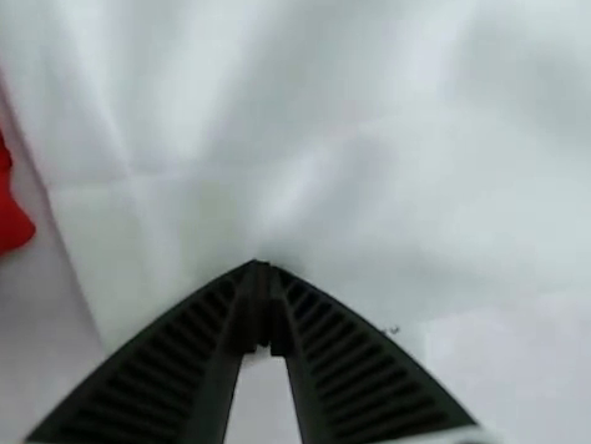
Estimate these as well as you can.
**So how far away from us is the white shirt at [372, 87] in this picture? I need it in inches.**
Its depth is about 4.5 inches.

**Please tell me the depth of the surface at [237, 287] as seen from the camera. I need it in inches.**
Around 4.6 inches.

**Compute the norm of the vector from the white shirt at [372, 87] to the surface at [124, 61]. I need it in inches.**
About 2.0 inches, straight-line.

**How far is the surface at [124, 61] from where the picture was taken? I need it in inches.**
4.4 inches, roughly.

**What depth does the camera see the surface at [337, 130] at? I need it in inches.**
It's 4.6 inches away.

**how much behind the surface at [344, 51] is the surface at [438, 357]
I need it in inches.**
Around 0.9 inches, I think.

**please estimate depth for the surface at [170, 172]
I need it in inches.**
4.7 inches or so.

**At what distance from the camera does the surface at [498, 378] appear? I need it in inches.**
That's 5.3 inches.

